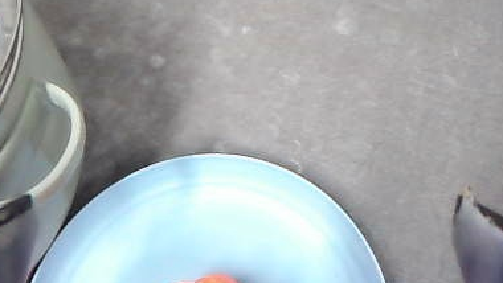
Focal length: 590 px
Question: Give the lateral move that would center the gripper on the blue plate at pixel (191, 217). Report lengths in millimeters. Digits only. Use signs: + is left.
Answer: 35

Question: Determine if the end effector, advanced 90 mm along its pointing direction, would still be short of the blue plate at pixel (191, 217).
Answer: yes

